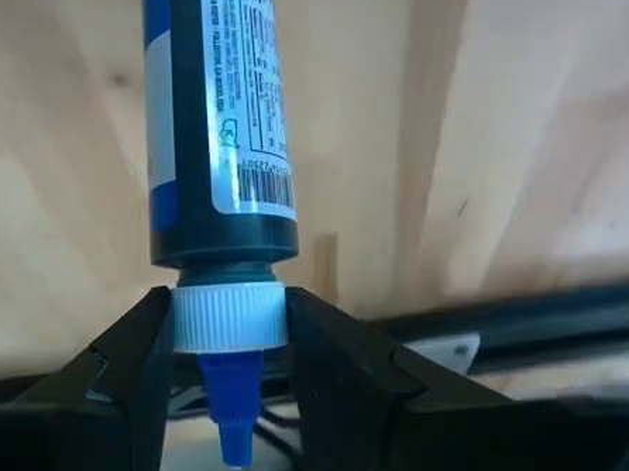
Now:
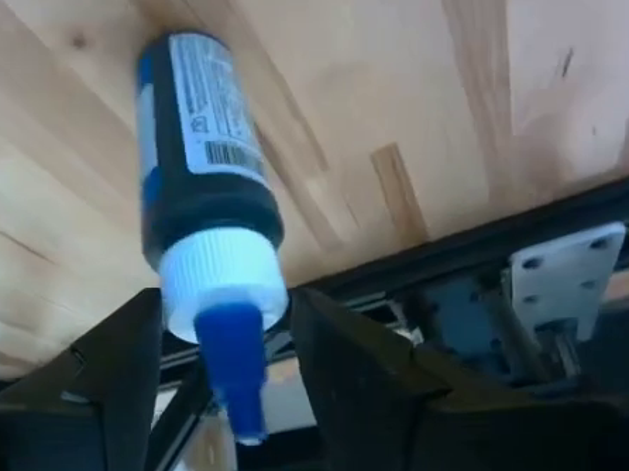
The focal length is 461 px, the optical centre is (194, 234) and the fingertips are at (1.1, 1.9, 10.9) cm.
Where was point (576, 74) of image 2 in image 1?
[466, 217]
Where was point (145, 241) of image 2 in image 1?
[156, 252]
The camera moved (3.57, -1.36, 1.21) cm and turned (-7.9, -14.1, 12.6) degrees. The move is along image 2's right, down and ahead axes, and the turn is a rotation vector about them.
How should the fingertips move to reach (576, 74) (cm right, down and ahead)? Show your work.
In image 1: (466, 217)
Lens distortion: small
Without the rotation = (466, 217) rotated by (7.9, 14.1, -12.6) degrees = (638, 54)
Disparity in x = 638 - 576 = 62 px
Pixels from centre = 638 - 194 = 444 px
Depth = (focal length * move right - pixels from centre * move ahead) / disparity = (461 * 3.57 - 444 * 1.21) / 62 = (1645.77 - 537.24) / 62 = 1108.53 / 62 = 17.9 cm
Right of the camera ~ 15.1 cm
Down from the camera ~ -6.3 cm
Offset = (right, down, depth) - fingertips = (15.1, -6.3, 17.9) - (1.1, 1.9, 10.9) = (14.0, -8.2, 7.0) cm
Would the fingertips close on that exact spot? no
